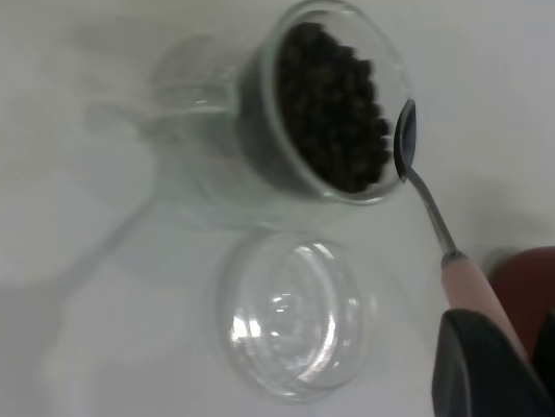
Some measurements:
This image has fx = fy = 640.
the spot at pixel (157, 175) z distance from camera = 11.8 inches
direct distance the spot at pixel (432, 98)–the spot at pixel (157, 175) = 8.6 inches
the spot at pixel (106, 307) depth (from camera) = 10.8 inches
